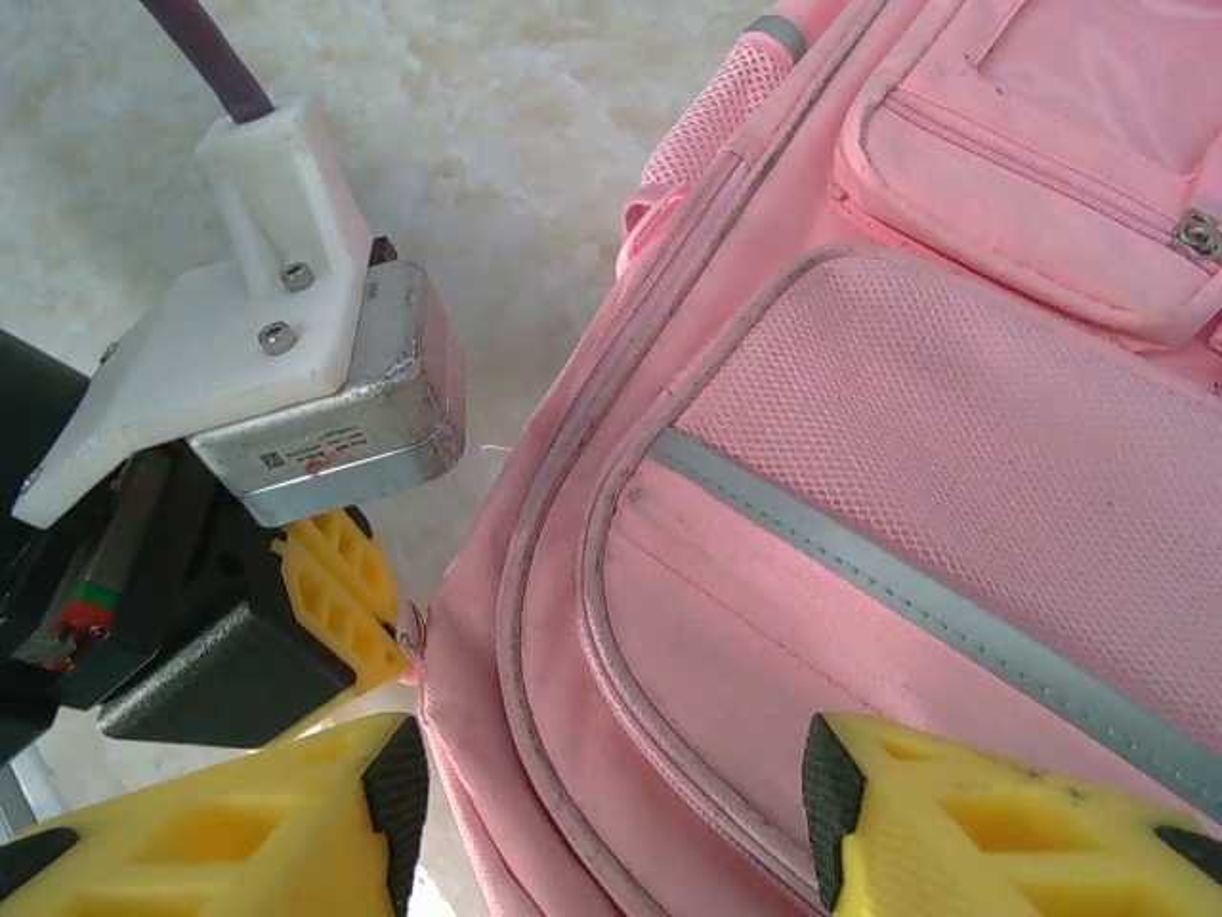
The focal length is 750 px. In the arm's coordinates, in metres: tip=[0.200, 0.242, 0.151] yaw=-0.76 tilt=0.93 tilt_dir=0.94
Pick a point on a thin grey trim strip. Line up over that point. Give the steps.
Thin grey trim strip: pixel (969, 629)
Where the gripper would land: (674, 788)
Error right in the image ≈ 0.063 m
Error up in the image ≈ 0.030 m
Image right, in the arm's axes = (cos(yaw), sin(yaw)) = (cos(-0.76), sin(-0.76)) = (0.725, -0.689)
Image up, in the arm's axes = (-sin(yaw), cos(yaw)) = (0.689, 0.725)
Move = error right × image right + error up × image up = 0.063 × (0.725, -0.689) + 0.030 × (0.689, 0.725) = (0.066, -0.022) m
New position = tip + move = (0.200, 0.242) + (0.066, -0.022) = (0.266, 0.220) m
Distance to move = √(0.066² + (-0.022)²) = 0.070 m
Lined up before moving (within 0.02 m)? 0.070 ≥ 0.02, so no
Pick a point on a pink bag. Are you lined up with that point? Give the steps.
Pink bag: pixel (871, 449)
Where the gripper would land: (674, 788)
Error right in the image ≈ 0.050 m
Error up in the image ≈ 0.071 m
Image right, in the arm's axes = (cos(yaw), sin(yaw)) = (cos(-0.76), sin(-0.76)) = (0.725, -0.689)
Image up, in the arm's axes = (-sin(yaw), cos(yaw)) = (0.689, 0.725)
Move = error right × image right + error up × image up = 0.050 × (0.725, -0.689) + 0.071 × (0.689, 0.725) = (0.085, 0.017) m
New position = tip + move = (0.200, 0.242) + (0.085, 0.017) = (0.285, 0.259) m
Distance to move = √(0.085² + 0.017²) = 0.087 m
Lined up (within 0.02 m)? 0.087 ≥ 0.02, so no
